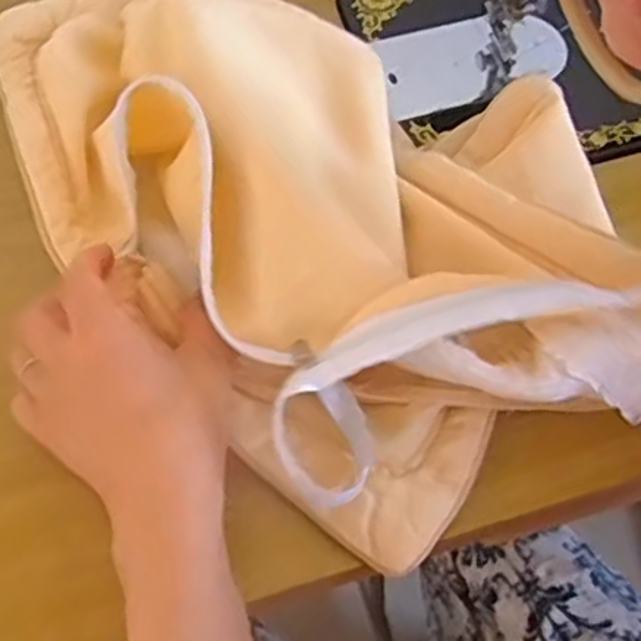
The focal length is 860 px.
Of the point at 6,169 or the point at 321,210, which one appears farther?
the point at 6,169

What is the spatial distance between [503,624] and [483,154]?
0.370m

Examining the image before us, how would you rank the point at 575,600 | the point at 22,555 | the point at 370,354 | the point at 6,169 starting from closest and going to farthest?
the point at 370,354, the point at 22,555, the point at 6,169, the point at 575,600

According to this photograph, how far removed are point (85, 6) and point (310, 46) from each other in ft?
0.501

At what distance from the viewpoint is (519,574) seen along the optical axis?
627mm

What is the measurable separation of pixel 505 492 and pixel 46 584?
0.624ft

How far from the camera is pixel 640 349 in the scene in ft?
1.031

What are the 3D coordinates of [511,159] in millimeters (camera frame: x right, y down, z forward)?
(88, -74, 388)

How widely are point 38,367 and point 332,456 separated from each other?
128mm

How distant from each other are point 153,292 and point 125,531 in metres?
0.114

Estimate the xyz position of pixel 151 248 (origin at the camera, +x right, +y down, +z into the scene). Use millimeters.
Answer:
(-79, -34, 404)

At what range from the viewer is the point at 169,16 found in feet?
1.447

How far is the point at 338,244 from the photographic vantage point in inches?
14.09

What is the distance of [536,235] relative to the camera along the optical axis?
349 mm

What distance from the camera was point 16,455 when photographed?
0.391 meters

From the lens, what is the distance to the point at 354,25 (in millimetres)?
517

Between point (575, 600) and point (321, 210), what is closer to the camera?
point (321, 210)

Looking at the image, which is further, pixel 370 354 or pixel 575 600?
pixel 575 600

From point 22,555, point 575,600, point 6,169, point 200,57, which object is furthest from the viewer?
point 575,600

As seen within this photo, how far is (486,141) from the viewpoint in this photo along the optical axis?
0.415m

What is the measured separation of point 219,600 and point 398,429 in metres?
0.100

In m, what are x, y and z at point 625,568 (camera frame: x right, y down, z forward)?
(0.371, 0.300, 1.053)

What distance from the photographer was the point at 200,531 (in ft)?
1.056
